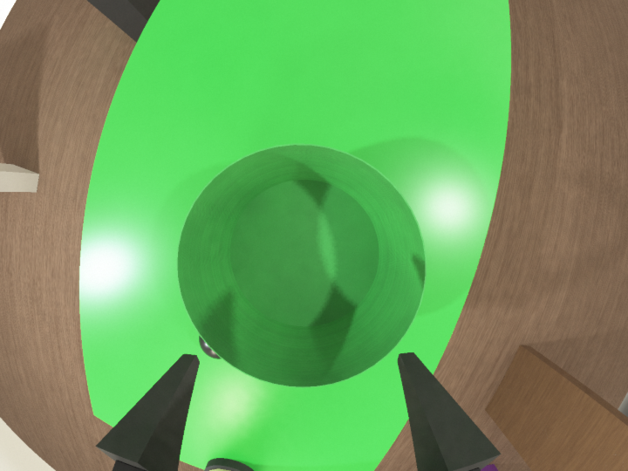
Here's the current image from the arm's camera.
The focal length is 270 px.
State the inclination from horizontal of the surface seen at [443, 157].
roughly 0°

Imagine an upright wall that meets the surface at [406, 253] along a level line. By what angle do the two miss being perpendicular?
roughly 82°

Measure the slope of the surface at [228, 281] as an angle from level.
roughly 74°

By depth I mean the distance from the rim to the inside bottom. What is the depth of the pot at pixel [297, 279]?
roughly 8.8 centimetres

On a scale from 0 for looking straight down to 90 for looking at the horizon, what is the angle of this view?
roughly 6°

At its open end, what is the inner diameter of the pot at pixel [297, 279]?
roughly 18.5 centimetres

